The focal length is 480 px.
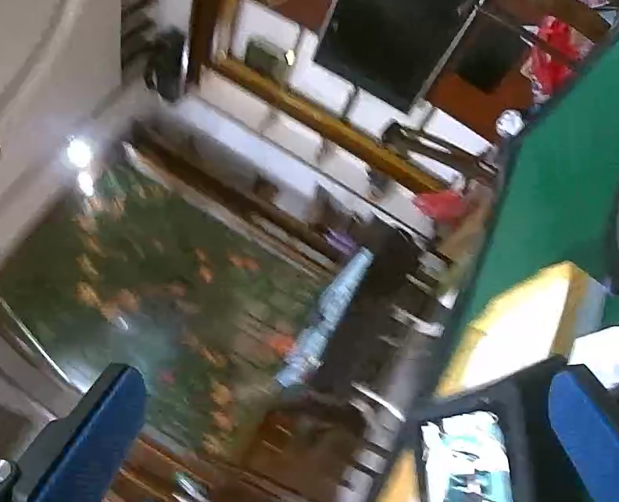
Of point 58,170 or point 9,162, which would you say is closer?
point 9,162

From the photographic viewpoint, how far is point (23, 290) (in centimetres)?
312.3

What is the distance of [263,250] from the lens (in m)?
3.686

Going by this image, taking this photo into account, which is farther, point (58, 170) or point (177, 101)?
point (177, 101)

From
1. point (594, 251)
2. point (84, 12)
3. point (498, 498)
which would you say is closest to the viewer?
point (498, 498)

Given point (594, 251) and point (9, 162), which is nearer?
point (594, 251)

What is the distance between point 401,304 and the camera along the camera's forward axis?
2226 mm

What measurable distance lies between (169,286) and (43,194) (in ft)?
3.921

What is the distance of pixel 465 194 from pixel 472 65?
77.3 cm

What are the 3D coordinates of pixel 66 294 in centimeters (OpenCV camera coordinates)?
(-178.7, 33.8, 319.8)

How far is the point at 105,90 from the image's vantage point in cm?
319.8

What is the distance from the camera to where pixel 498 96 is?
2.430m

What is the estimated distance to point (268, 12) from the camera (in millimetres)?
2750

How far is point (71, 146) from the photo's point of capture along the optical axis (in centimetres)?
324.0

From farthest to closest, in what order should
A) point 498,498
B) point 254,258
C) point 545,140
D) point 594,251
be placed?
point 254,258 > point 545,140 > point 594,251 > point 498,498

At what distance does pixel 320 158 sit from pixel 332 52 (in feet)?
3.172

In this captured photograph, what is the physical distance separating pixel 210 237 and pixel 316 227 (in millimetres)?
837

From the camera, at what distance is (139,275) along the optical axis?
336.4 cm

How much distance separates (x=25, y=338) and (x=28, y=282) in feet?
1.392

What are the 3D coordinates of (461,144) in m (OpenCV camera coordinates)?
(0.946, -0.666, 2.849)

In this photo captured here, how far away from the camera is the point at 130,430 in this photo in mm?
101

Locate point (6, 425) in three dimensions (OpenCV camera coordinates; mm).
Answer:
(-2372, 1375, 3023)

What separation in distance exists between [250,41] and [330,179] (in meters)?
1.165
